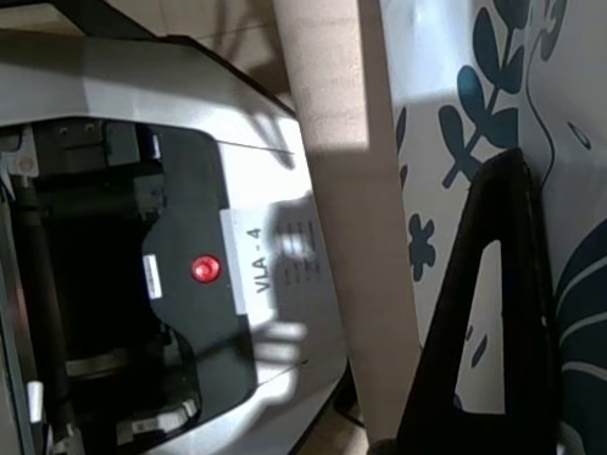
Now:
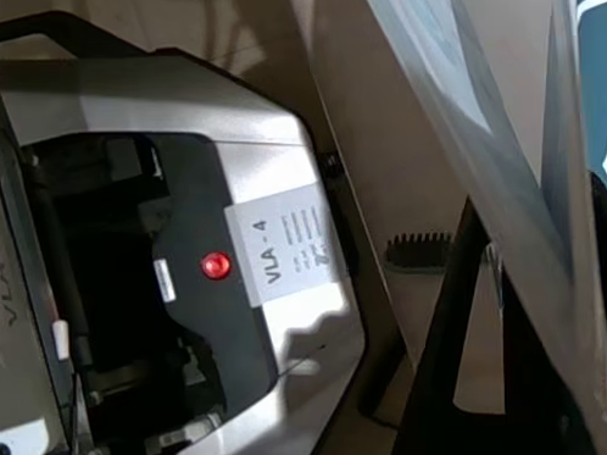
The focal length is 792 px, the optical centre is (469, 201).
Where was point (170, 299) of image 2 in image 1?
[155, 296]
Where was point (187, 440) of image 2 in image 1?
[159, 431]
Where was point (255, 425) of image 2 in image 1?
[229, 431]
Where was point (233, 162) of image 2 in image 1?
[234, 165]
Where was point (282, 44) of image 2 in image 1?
hidden
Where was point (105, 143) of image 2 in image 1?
[105, 126]
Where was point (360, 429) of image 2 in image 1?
[332, 425]
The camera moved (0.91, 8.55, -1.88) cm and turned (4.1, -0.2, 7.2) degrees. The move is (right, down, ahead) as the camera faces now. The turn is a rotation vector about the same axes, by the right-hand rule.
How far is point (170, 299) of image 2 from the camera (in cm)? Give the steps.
Match in image 1: (155, 296)
Lens distortion: small
With the camera's turn undone = (155, 296) rotated by (-4.1, 0.2, -7.2) degrees = (172, 393)
Parallax in y = 393 - 299 = 94 px
Pixels from centre = 393 - 201 = 192 px
Depth = (focal length * move down - pixels from centre * move ahead) / parallax = (792 * 8.55 - 192 * (-1.88)) / 94 = (6771.6 - (-360.96)) / 94 = 7132.56 / 94 = 75.9 cm
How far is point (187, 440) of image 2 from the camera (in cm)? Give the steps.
Match in image 1: (159, 431)
Lens distortion: small
With the camera's turn undone = (159, 431) rotated by (-4.1, 0.2, -7.2) degrees = (190, 532)
Parallax in y = 532 - 440 = 92 px
Pixels from centre = 532 - 201 = 331 px
Depth = (focal length * move down - pixels from centre * move ahead) / parallax = (792 * 8.55 - 331 * (-1.88)) / 92 = (6771.6 - (-622.28)) / 92 = 7393.88 / 92 = 80.4 cm
